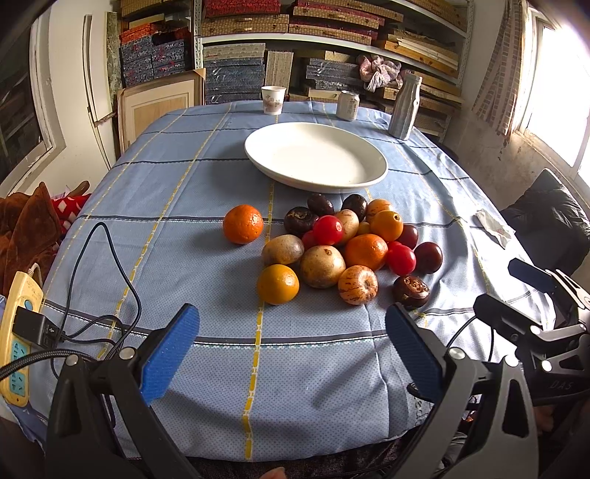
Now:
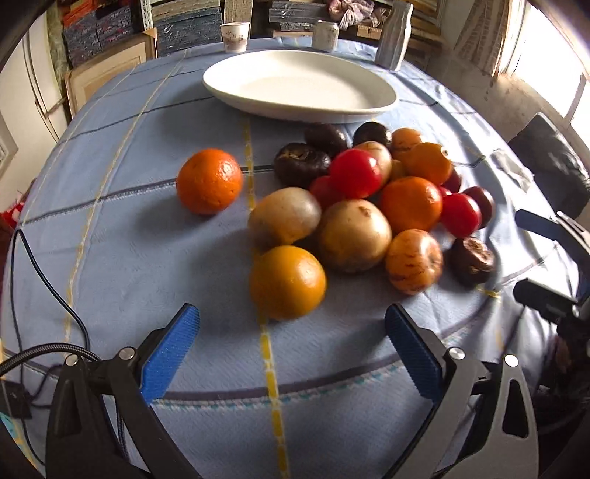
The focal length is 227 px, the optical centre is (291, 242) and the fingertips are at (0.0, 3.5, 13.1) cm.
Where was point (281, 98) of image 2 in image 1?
[295, 173]
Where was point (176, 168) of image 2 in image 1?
[222, 212]
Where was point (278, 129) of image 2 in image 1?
[292, 194]
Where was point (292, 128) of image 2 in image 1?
[301, 194]
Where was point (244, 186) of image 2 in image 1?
[264, 230]
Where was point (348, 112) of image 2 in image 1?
[342, 187]
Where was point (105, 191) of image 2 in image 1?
[167, 214]
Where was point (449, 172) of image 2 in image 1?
[401, 232]
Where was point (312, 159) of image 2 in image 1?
[307, 219]
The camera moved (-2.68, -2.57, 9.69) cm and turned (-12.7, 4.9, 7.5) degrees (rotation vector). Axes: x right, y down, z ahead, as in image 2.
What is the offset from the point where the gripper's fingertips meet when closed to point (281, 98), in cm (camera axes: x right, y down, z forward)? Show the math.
In image 1: (295, 173)
Lens distortion: too large to triangulate
Depth ≈ 23.6 cm
Right of the camera ≈ -1.3 cm
Down from the camera ≈ -17.5 cm
Offset = (right, down, depth) - fingertips = (-1.3, -17.5, 23.6) - (0.0, 3.5, 13.1) = (-1.3, -21.0, 10.5) cm
Would the fingertips close on that exact spot? no
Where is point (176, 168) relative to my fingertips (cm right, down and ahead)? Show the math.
In image 1: (222, 212)
Lens distortion: too large to triangulate
Depth ≈ 17.9 cm
Right of the camera ≈ -10.4 cm
Down from the camera ≈ -6.7 cm
Offset = (right, down, depth) - fingertips = (-10.4, -6.7, 17.9) - (0.0, 3.5, 13.1) = (-10.4, -10.2, 4.8) cm
Would the fingertips close on that exact spot? no
